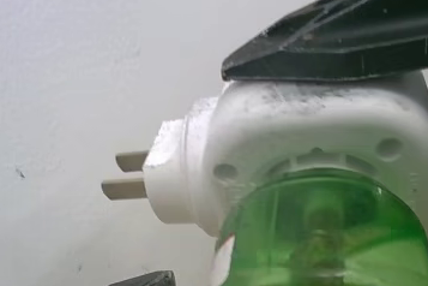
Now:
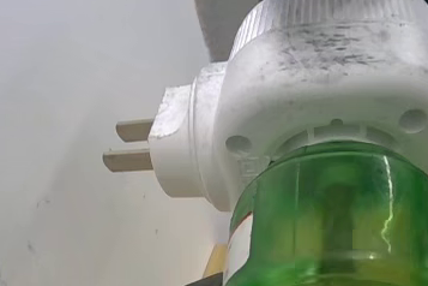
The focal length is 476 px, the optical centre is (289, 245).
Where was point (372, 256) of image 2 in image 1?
moved
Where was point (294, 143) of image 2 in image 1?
moved
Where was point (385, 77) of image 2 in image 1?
moved
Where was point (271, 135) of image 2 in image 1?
moved
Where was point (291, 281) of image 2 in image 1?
moved
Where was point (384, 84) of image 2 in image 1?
moved
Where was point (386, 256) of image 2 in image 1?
moved
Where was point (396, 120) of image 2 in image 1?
moved
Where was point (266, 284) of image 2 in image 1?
moved
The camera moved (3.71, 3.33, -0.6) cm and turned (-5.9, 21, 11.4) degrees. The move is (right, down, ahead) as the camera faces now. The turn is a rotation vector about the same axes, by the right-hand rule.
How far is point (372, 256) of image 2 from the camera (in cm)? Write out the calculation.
In image 1: it moved, so can't triangulate
Depth by eye ≈ 6.6 cm
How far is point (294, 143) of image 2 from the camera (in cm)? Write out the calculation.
In image 1: it moved, so can't triangulate
Depth by eye ≈ 8.7 cm
